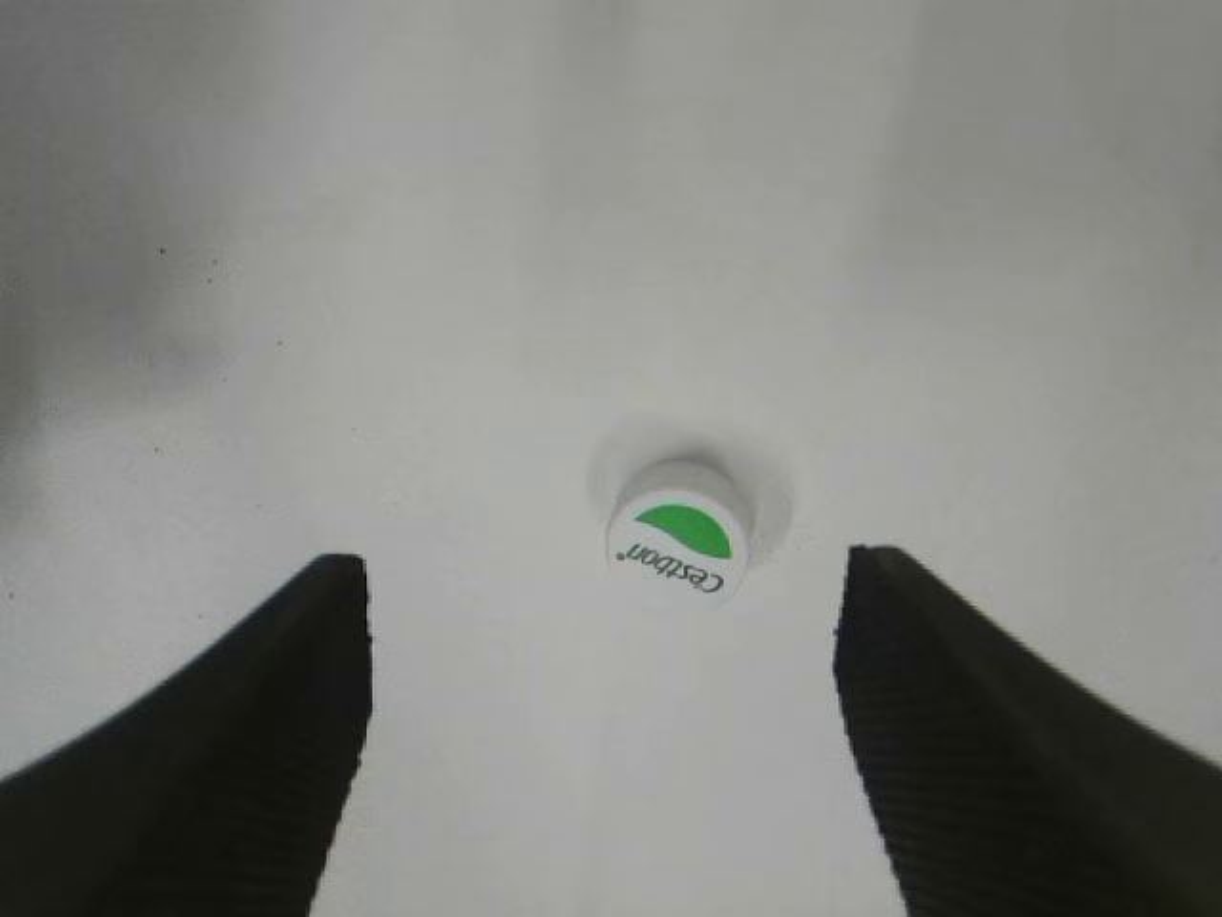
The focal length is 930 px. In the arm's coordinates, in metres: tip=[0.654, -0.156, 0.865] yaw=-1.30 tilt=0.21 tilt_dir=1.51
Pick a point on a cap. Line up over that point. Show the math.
Cap: pixel (674, 535)
Going straight down, the gripper lands at: (669, 428)
Gap right in the image ≈ 0.002 m
Gap up in the image ≈ -0.021 m
Image right, in the arm's axes = (cos(yaw), sin(yaw)) = (cos(-1.30), sin(-1.30)) = (0.267, -0.964)
Image up, in the arm's axes = (-sin(yaw), cos(yaw)) = (0.964, 0.267)
Move = gap right × image right + gap up × image up = 0.002 × (0.267, -0.964) + (-0.021) × (0.964, 0.267) = (-0.020, -0.008) m
Goal = tip + move = (0.654, -0.156) + (-0.020, -0.008) = (0.634, -0.164) m
Length of the move = √((-0.020)² + (-0.008)²) = 0.022 m
Lined up to begin with (within 0.02 m)? 0.022 ≥ 0.02, so no
